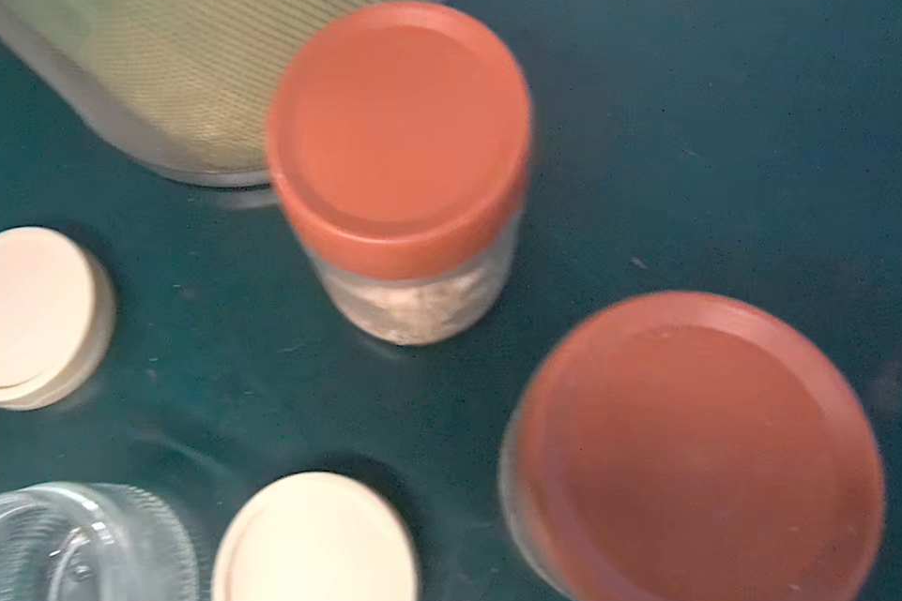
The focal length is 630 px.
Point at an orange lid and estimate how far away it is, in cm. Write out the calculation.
Pixel: (701, 487)
Endpoints: (515, 473), (881, 473)
Apparent size = 881 - 515 = 366 px
Real size ~ 8.4 cm
Distance = focal length * real size / apparent size = 630 * 8.4 / 366 = 14.5 cm
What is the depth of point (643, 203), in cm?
29.0
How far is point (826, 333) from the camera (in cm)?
26.3
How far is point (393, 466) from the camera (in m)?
0.270
